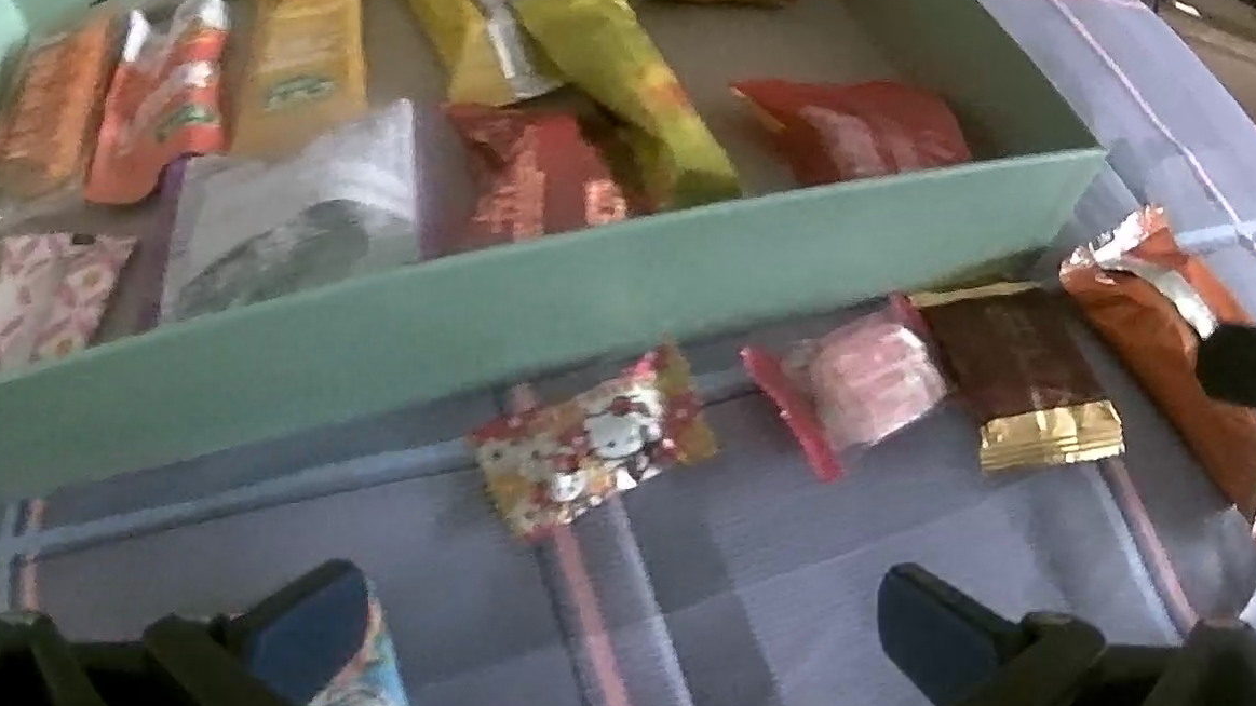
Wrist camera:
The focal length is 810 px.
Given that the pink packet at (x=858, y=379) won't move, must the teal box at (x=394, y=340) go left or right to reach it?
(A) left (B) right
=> (B)
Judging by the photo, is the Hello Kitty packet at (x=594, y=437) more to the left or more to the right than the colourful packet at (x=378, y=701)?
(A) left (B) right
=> (B)
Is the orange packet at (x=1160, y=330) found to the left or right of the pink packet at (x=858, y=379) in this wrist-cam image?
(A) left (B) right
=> (B)
